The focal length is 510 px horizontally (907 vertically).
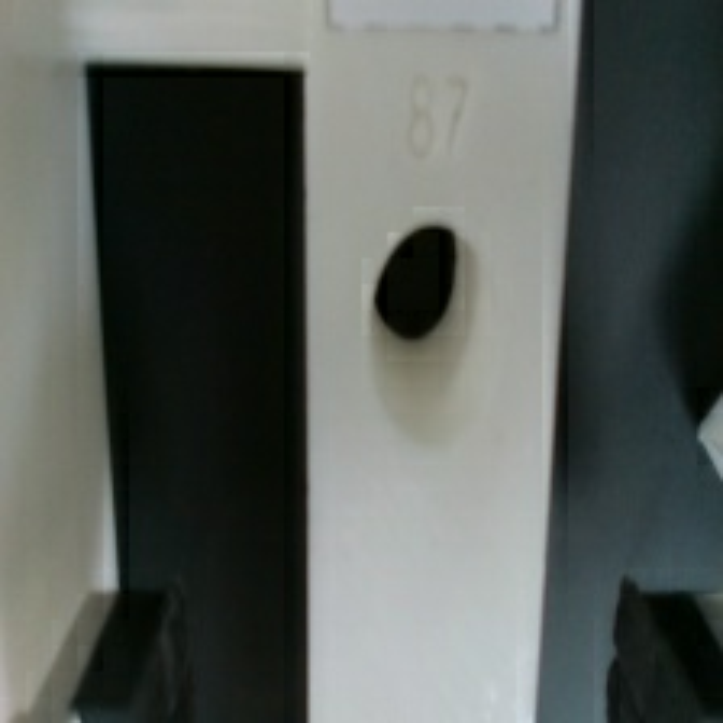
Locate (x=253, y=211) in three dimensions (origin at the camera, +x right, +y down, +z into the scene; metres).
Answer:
(-0.020, -0.014, 0.089)

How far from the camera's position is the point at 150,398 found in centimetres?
9.4

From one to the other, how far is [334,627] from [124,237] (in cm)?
5.5

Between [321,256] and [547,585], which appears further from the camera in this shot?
[547,585]

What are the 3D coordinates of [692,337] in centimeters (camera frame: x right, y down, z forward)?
(5.9, -0.2, 9.3)

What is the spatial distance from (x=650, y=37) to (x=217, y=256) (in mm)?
77

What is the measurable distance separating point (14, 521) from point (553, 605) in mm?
91

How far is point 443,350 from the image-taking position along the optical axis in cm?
8.3

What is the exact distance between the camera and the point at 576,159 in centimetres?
8.8

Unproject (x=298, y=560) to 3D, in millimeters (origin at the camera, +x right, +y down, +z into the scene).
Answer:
(-13, 22, 98)

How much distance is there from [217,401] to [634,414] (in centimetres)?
7.7

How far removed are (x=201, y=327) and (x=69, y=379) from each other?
21 millimetres

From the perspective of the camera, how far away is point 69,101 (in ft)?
0.265

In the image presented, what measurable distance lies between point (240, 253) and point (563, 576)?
7.0 centimetres

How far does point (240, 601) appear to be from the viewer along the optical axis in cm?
10.0

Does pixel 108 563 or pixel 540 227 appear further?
pixel 108 563

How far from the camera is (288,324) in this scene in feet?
0.302

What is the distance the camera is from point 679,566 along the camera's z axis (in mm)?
99

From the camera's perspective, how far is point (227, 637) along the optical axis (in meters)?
0.101

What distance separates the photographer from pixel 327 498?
0.065 metres

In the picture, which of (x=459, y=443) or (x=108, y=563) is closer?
(x=459, y=443)
